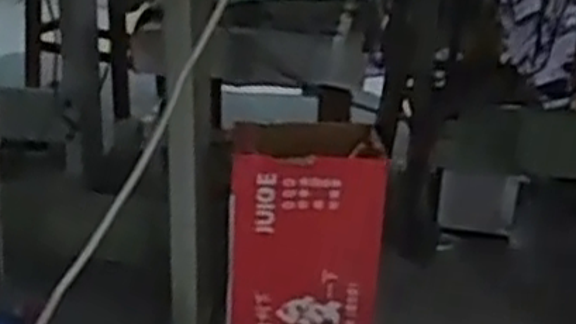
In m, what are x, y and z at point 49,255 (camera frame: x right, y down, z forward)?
(-0.389, 0.154, 1.540)

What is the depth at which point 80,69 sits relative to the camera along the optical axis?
2.647 meters

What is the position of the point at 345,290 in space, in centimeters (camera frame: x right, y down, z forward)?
(9.0, 20.4, 153.0)

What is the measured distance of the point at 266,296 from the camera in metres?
1.495

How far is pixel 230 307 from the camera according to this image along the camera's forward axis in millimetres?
1476

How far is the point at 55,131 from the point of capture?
2.232m

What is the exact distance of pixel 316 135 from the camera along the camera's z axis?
1658mm

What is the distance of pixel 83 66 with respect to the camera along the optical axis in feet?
8.629

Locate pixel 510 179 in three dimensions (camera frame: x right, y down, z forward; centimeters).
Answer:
(47.6, 3.8, 213.0)

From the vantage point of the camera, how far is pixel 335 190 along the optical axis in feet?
4.789

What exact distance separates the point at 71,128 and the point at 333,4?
29.50 inches

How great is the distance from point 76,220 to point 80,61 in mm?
1188

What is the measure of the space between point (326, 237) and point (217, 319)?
25.3cm

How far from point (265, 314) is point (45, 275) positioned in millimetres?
361

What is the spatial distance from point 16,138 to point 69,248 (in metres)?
0.943

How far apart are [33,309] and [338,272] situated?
49.3 centimetres

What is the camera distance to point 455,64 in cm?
265.8

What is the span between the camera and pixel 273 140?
1629 mm
